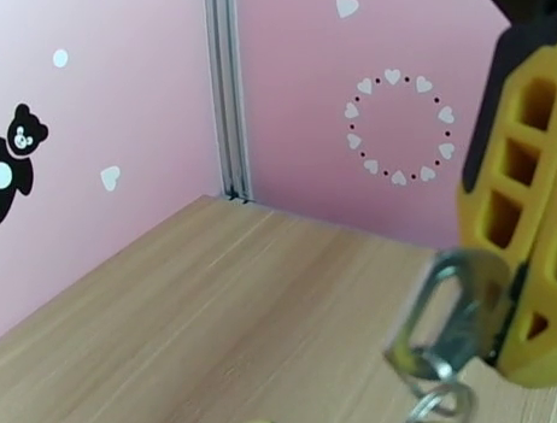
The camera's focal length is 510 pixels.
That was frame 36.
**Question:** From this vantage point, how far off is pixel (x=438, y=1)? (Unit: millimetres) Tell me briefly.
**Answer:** Along the camera's viewing axis, pixel (x=438, y=1) is 592 millimeters out.

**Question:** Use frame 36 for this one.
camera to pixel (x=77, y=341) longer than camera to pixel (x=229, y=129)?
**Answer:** No

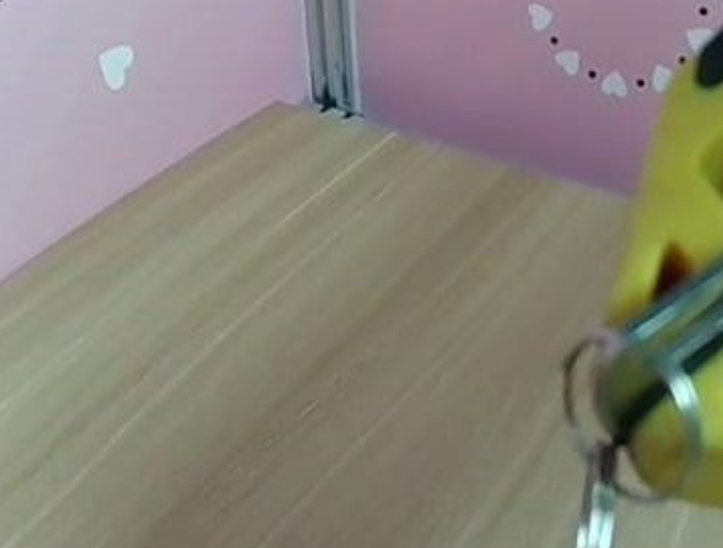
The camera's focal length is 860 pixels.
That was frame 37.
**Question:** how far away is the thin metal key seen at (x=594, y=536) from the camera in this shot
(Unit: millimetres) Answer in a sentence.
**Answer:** From the viewpoint of this photo, the thin metal key seen at (x=594, y=536) is 88 millimeters away.

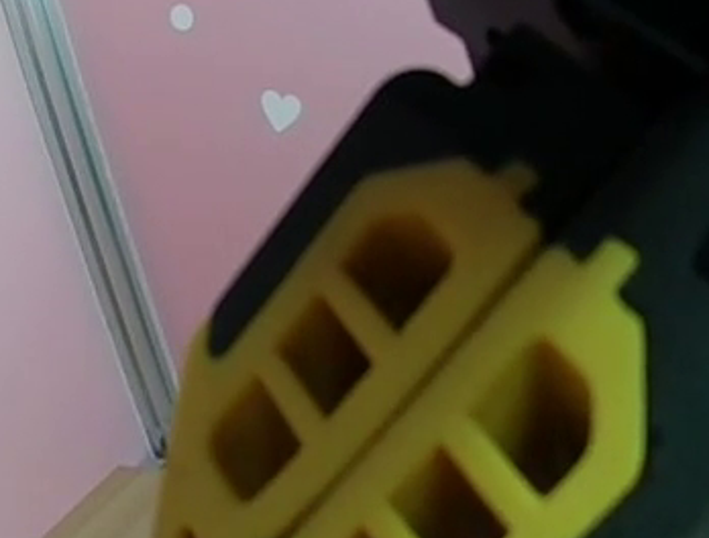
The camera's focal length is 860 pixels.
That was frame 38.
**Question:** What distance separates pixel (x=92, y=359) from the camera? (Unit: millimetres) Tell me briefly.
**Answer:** Pixel (x=92, y=359) lies at roughly 806 millimeters from the camera.

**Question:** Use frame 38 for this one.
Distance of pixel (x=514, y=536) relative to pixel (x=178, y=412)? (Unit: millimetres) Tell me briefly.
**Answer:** Straight-line distance, pixel (x=178, y=412) to pixel (x=514, y=536): 41 millimeters.

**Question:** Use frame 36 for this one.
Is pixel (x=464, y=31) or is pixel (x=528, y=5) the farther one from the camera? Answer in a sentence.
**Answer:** Out of pixel (x=464, y=31) and pixel (x=528, y=5), the one further from the camera is pixel (x=464, y=31).

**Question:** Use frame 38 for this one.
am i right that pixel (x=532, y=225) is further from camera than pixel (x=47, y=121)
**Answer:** No

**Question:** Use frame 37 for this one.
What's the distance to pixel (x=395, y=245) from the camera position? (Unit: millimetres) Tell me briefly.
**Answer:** The picture puts pixel (x=395, y=245) at a depth of 609 millimeters.

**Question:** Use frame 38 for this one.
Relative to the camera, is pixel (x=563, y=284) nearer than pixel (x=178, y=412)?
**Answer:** Yes

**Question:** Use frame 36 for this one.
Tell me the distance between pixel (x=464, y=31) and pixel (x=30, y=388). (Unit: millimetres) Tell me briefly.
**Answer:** The distance from pixel (x=464, y=31) to pixel (x=30, y=388) is 672 millimeters.

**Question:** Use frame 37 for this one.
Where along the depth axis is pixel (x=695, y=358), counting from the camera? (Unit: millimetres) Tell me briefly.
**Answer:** The range from the camera to pixel (x=695, y=358) is 75 millimeters.

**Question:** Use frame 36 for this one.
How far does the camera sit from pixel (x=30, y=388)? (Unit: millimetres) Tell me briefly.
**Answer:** The distance from the camera to pixel (x=30, y=388) is 471 millimeters.

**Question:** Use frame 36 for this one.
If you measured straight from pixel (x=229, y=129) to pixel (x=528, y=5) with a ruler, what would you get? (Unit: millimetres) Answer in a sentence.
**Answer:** A string stretched from pixel (x=229, y=129) to pixel (x=528, y=5) would measure 766 millimeters.

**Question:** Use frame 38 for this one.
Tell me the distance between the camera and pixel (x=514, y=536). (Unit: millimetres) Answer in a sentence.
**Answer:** Relative to the camera, pixel (x=514, y=536) sits at a depth of 65 millimeters.

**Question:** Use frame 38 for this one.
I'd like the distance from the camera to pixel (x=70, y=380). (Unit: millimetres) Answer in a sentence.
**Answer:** Relative to the camera, pixel (x=70, y=380) sits at a depth of 778 millimeters.

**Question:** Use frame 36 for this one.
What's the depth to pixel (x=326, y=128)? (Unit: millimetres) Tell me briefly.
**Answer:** Along the camera's viewing axis, pixel (x=326, y=128) is 772 millimeters out.

